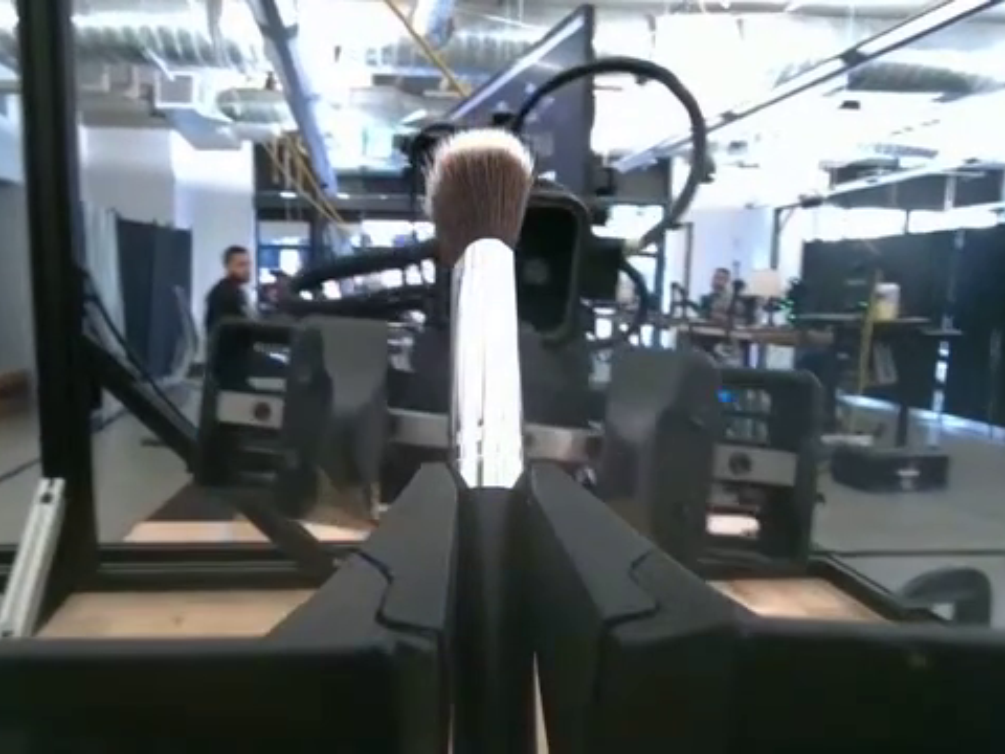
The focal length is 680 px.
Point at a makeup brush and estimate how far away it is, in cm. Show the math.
Pixel: (478, 179)
Opposite edges: (426, 197), (526, 197)
Apparent span = 526 − 426 = 100 px
Real span ≈ 1.9 cm
Distance = focal length × real span ÷ apparent span = 680 × 1.9 ÷ 100 = 12.9 cm
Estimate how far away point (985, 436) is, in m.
4.299
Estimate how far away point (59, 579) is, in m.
0.601
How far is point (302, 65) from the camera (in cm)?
464.6
